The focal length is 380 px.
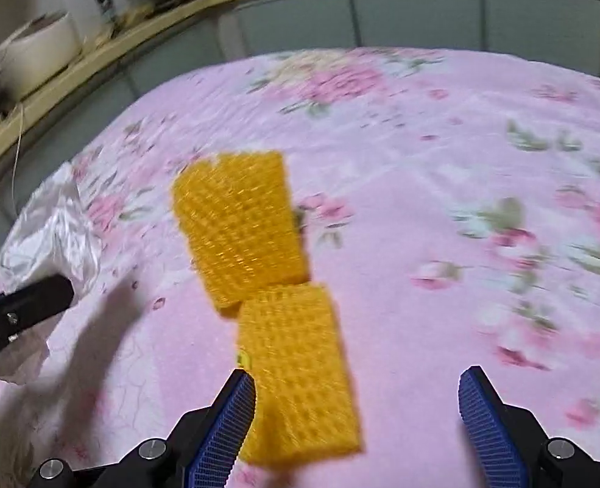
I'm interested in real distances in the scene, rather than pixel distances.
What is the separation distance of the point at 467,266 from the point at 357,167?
0.354ft

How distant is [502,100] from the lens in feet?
0.88

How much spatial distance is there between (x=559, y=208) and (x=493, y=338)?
9.8cm

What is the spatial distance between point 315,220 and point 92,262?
128 mm

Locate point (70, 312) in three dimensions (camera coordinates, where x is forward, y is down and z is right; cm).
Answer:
(23.0, 4.3, -16.6)

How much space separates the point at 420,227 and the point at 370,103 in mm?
158

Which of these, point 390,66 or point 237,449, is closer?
point 237,449

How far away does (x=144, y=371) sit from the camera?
17.9 centimetres

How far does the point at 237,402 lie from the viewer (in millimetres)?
101

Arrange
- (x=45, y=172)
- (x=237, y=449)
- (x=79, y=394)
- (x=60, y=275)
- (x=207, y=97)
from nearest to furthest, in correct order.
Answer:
1. (x=237, y=449)
2. (x=60, y=275)
3. (x=79, y=394)
4. (x=207, y=97)
5. (x=45, y=172)

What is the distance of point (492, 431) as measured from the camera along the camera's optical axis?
7.7cm

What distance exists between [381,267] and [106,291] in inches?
7.13

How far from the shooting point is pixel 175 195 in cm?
18.9

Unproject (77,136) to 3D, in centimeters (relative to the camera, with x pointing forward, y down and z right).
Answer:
(65.1, -22.7, -46.2)

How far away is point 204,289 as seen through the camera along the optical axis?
20.7 centimetres

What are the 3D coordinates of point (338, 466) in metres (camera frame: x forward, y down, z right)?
(0.122, 0.083, 0.012)

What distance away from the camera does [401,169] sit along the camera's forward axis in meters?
0.23

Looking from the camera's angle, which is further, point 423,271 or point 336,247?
point 336,247

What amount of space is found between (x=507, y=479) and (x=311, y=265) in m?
0.14

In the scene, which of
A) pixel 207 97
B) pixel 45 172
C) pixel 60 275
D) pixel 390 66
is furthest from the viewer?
pixel 45 172

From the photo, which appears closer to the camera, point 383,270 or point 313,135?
point 383,270

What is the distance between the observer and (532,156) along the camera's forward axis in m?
0.21

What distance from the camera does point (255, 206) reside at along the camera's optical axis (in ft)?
0.61
